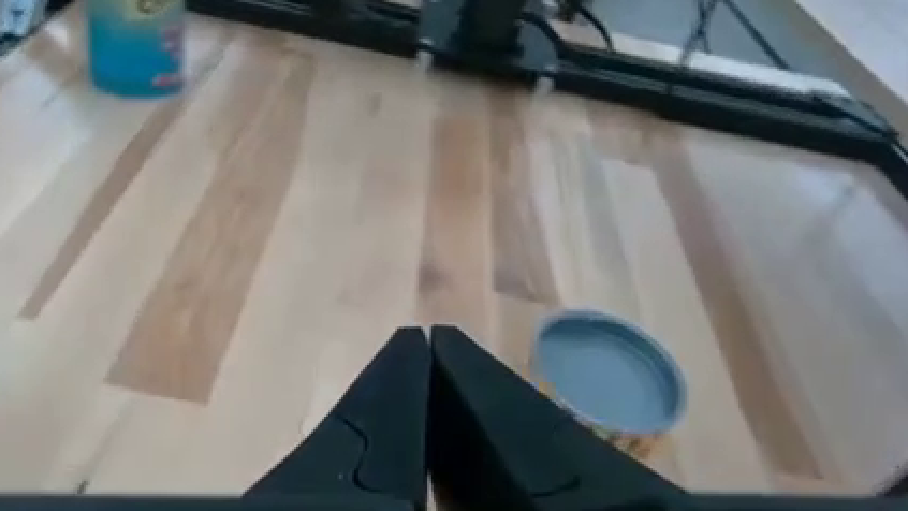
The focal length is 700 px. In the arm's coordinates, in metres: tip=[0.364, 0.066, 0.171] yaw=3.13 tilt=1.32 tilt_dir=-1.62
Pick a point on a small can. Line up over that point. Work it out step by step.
Small can: pixel (608, 381)
Spot straight below the gripper: below the picture
Offset right in the picture ≈ 0.110 m
Offset up in the picture ≈ 0.125 m
Picture right, in the arm's axes = (cos(yaw), sin(yaw)) = (cos(3.13), sin(3.13)) = (-1.000, 0.012)
Picture up, in the arm's axes = (-sin(yaw), cos(yaw)) = (-0.012, -1.000)
Move = offset right · picture right + offset up · picture up = 0.110 · (-1.000, 0.012) + 0.125 · (-0.012, -1.000) = (-0.112, -0.124) m
Target = tip + move = (0.364, 0.066) + (-0.112, -0.124) = (0.252, -0.058) m
Distance to move = √((-0.112)² + (-0.124)²) = 0.167 m
Already lined up (within 0.02 m)? 0.167 ≥ 0.02, so no
